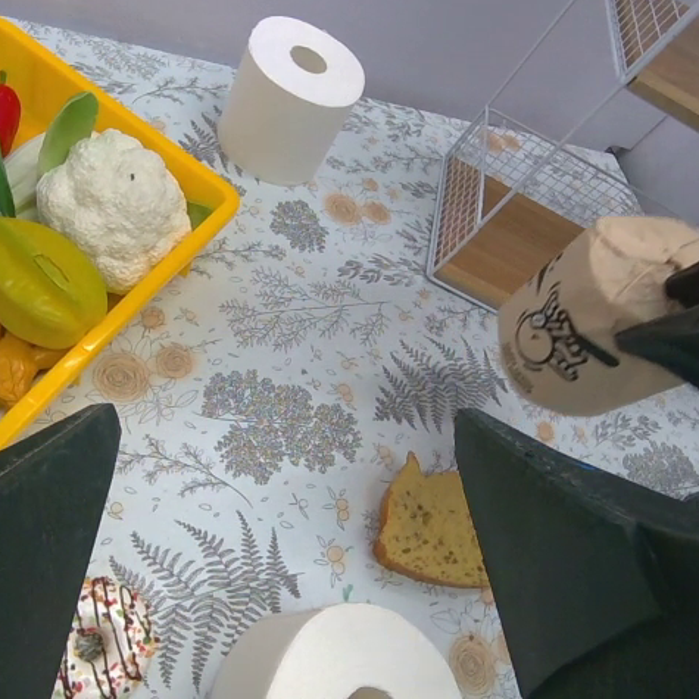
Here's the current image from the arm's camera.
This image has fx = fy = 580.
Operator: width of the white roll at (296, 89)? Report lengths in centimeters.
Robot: That'd be about 9.8 cm.
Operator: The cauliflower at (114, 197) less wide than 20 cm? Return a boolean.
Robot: true
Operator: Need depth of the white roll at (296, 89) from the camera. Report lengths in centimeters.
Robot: About 47.5 cm.
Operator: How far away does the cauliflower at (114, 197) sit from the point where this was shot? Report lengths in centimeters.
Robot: I'd estimate 37.5 cm.
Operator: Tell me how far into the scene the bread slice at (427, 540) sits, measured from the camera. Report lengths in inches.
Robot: Close to 16.4 in.
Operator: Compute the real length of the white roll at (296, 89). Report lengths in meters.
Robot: Somewhere around 0.143 m.
